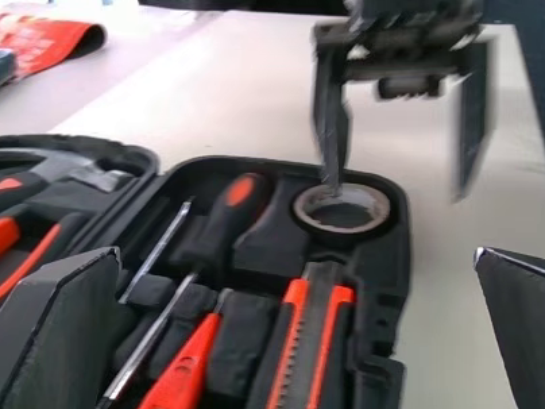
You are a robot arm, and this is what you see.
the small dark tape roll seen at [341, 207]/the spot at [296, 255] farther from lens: the small dark tape roll seen at [341, 207]
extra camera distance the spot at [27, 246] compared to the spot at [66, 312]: 7.7 inches
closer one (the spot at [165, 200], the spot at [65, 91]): the spot at [165, 200]
